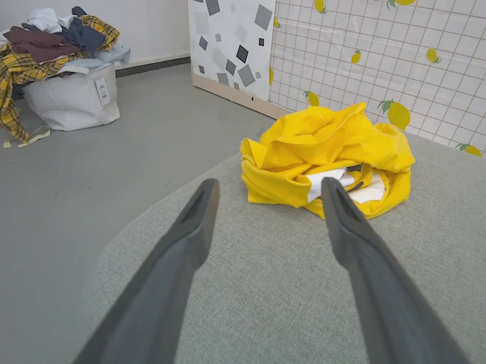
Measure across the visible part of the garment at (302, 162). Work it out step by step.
True size ≈ 20.7 cm
Endpoints: (241, 165), (414, 158)
Apparent size = sqrt((414 - 241)^2 + (165 - 158)^2) = 173 px
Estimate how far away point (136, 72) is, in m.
1.759
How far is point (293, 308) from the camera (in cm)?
21.2
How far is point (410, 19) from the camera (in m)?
0.802
